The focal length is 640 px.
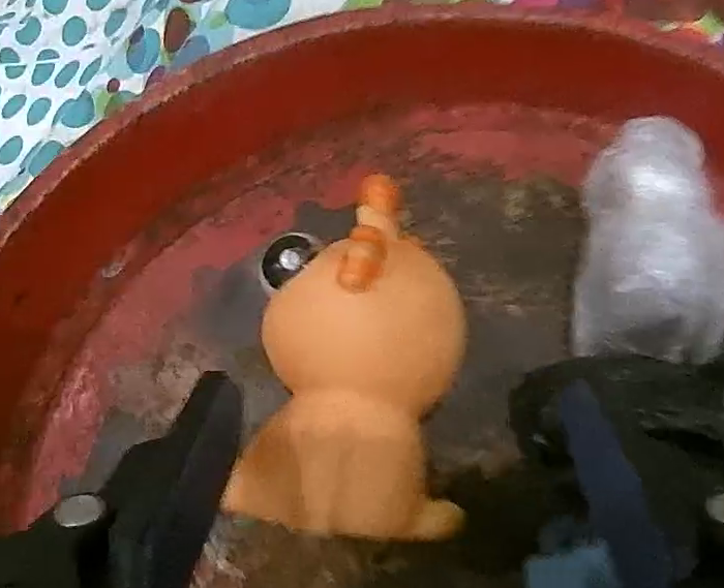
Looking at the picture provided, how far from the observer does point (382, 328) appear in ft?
0.427

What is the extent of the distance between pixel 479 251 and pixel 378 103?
0.194 ft

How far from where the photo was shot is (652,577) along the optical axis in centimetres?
7.1

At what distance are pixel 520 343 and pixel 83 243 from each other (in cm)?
13.2

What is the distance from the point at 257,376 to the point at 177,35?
0.198 m

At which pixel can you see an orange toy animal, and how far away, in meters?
[353, 398], 0.129 meters

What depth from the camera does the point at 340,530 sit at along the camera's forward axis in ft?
0.392

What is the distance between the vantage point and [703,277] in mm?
140

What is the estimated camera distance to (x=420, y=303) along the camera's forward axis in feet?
0.445

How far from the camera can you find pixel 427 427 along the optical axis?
170 mm

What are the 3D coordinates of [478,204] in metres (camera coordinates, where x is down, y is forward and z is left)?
(-0.028, 0.193, -0.036)

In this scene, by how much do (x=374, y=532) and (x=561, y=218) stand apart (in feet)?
0.377

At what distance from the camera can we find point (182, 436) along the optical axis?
94 mm

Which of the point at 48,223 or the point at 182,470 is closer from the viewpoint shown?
the point at 182,470

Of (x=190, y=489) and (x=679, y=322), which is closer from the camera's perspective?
(x=190, y=489)

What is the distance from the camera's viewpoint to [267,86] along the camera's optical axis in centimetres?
18.3

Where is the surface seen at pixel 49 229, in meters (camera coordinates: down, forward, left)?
(-0.016, 0.167, 0.090)

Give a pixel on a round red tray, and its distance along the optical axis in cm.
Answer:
[616, 47], 17.3 cm

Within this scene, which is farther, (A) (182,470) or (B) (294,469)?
(B) (294,469)
